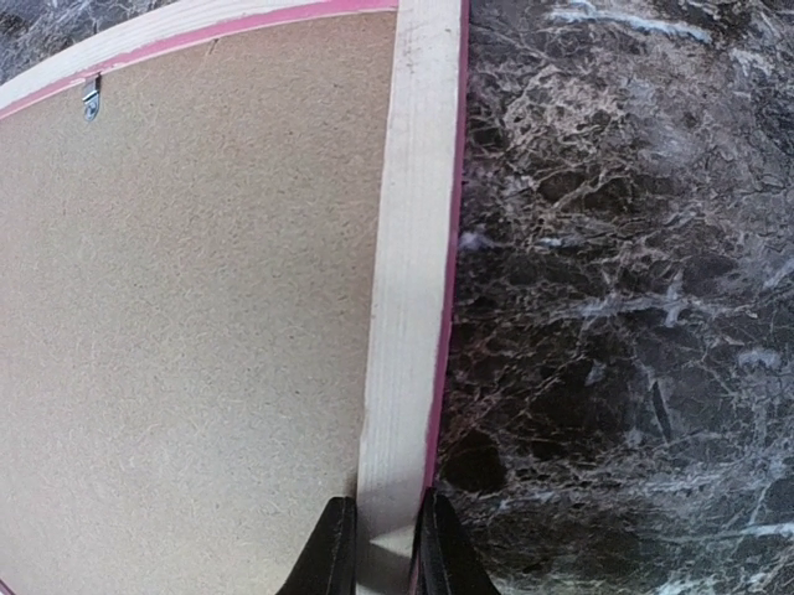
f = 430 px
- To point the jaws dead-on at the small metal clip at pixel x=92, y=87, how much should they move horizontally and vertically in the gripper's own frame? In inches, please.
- Move the gripper 4.2 inches to the left and 4.2 inches up.
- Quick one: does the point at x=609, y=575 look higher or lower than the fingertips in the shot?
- In the shot, the point at x=609, y=575 appears lower than the fingertips.
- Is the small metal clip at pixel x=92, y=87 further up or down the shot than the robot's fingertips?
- The small metal clip at pixel x=92, y=87 is further up in the shot.
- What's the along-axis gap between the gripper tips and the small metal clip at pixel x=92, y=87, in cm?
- 7.5 centimetres forward.
